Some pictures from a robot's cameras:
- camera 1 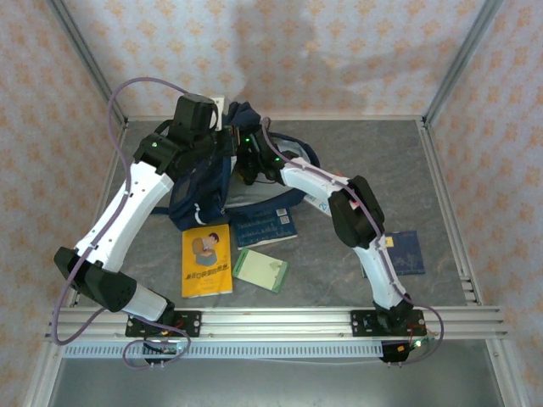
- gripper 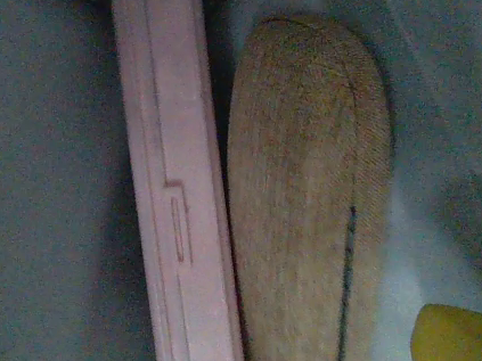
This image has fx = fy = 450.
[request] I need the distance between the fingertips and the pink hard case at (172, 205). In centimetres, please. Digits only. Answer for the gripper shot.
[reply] 5.6
